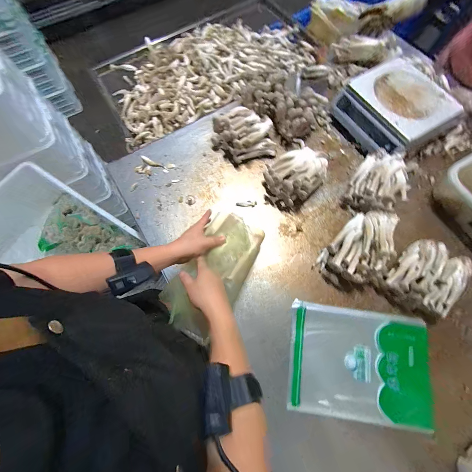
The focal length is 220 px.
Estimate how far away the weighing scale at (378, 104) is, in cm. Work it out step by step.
Endpoints: (356, 143), (431, 78)
True size ~ 30.1 cm
Size in the image = sqrt((431 - 356)**2 + (143 - 78)**2) = 99 px
Depth = focal length * true size / size in the image = 220 * 30.1 / 99 = 66.9 cm
